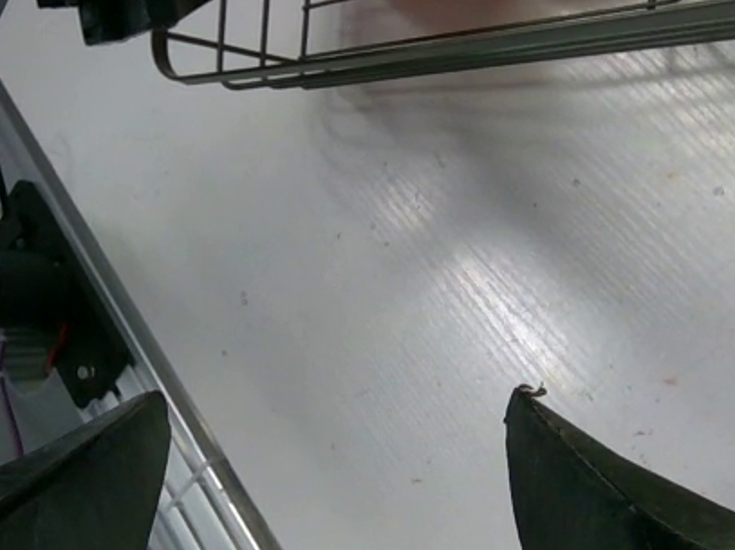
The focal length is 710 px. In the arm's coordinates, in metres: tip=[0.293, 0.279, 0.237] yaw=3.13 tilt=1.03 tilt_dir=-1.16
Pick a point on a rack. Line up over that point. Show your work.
Rack: pixel (667, 15)
Going straight down, the gripper lands at: (619, 372)
Gap right in the picture ≈ 0.028 m
Gap up in the picture ≈ 0.151 m
Picture right, in the arm's axes = (cos(yaw), sin(yaw)) = (cos(3.13), sin(3.13)) = (-1.000, 0.012)
Picture up, in the arm's axes = (-sin(yaw), cos(yaw)) = (-0.012, -1.000)
Move = gap right × picture right + gap up × picture up = 0.028 × (-1.000, 0.012) + 0.151 × (-0.012, -1.000) = (-0.030, -0.151) m
New position = tip + move = (0.293, 0.279) + (-0.030, -0.151) = (0.263, 0.128) m
Distance to move = √((-0.030)² + (-0.151)²) = 0.154 m
Lined up already (within 0.02 m)? 0.154 ≥ 0.02, so no
